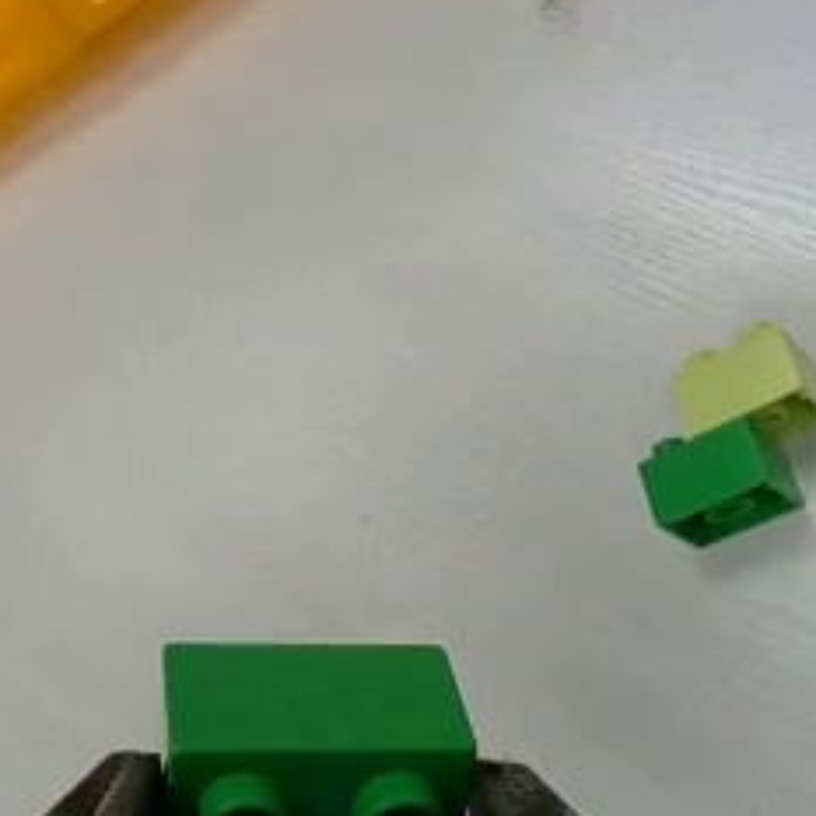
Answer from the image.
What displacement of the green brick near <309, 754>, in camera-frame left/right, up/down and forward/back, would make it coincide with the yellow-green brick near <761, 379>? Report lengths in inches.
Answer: right by 4.5 inches, up by 2.8 inches, forward by 8.5 inches
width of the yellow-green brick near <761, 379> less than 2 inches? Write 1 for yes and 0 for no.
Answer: 1
